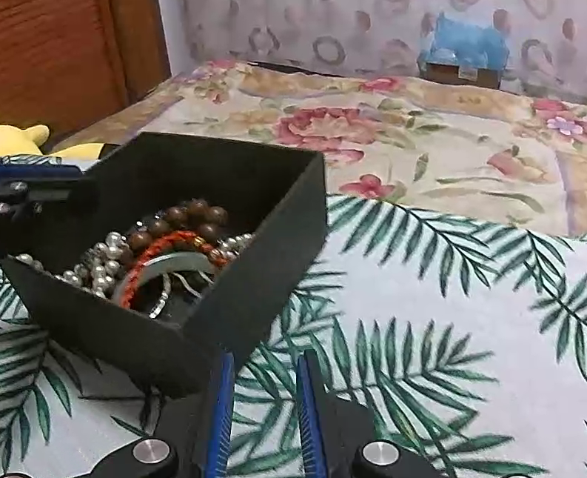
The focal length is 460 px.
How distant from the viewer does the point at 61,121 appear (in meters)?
1.135

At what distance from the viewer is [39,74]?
1.024m

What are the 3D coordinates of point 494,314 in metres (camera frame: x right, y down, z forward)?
(0.099, 0.036, 0.208)

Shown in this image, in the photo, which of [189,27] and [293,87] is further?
[189,27]

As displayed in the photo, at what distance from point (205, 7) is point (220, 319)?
89.61 inches

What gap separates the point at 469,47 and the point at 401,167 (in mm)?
1130

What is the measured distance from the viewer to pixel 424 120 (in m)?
1.101

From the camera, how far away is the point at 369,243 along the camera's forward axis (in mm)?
259

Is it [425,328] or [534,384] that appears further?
[425,328]

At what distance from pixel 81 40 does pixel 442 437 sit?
1.348 meters

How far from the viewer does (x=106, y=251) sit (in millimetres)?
227

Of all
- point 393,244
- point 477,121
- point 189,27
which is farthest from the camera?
point 189,27

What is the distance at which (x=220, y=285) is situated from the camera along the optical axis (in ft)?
0.537

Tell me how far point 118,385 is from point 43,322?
6.2 cm

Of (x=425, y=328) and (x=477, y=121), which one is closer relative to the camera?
(x=425, y=328)

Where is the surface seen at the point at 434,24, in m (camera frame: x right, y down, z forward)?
(0.621, -0.927, 1.757)

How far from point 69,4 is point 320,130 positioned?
0.798 meters

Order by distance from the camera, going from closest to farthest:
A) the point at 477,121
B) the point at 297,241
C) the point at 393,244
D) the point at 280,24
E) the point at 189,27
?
the point at 297,241 → the point at 393,244 → the point at 477,121 → the point at 280,24 → the point at 189,27

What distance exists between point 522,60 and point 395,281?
1880 mm

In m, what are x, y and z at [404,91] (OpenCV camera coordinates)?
(0.320, -0.420, 1.232)

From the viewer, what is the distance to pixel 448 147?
0.975m

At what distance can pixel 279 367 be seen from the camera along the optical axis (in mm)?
197

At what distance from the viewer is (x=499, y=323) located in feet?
0.668
